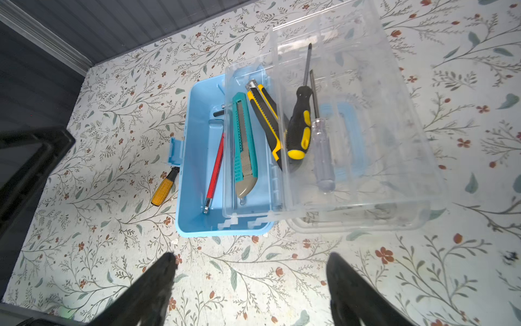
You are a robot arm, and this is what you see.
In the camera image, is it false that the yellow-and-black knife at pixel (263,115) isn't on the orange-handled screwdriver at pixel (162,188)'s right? yes
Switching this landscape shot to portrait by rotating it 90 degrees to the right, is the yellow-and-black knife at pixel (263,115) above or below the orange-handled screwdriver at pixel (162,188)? below
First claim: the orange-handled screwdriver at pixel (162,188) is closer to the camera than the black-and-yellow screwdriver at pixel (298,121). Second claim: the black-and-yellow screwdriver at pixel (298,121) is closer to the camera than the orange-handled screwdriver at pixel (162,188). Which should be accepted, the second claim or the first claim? the second claim
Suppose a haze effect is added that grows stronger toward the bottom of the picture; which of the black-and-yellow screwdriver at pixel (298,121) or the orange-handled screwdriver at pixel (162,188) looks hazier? the orange-handled screwdriver
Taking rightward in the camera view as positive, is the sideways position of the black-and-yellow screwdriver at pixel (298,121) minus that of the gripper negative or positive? positive
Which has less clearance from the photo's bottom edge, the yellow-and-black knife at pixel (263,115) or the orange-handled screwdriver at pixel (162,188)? the orange-handled screwdriver
